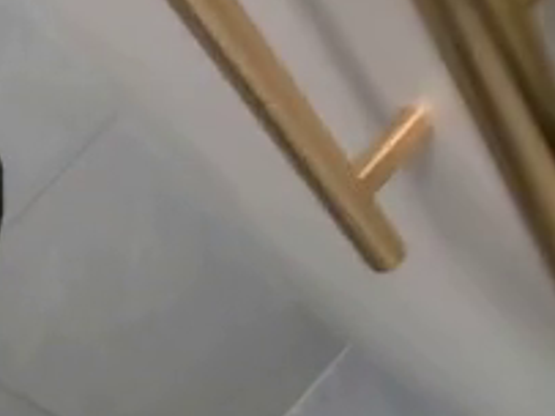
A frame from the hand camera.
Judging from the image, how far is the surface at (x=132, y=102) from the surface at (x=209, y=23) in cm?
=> About 46.6 centimeters apart.
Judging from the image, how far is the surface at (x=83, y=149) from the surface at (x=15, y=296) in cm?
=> About 12.5 centimeters apart.
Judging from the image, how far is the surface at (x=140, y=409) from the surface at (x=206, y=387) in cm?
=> About 6.7 centimeters apart.
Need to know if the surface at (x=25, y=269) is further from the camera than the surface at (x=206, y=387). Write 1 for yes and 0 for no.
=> 0
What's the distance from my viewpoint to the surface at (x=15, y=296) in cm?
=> Close to 67.4 centimeters.
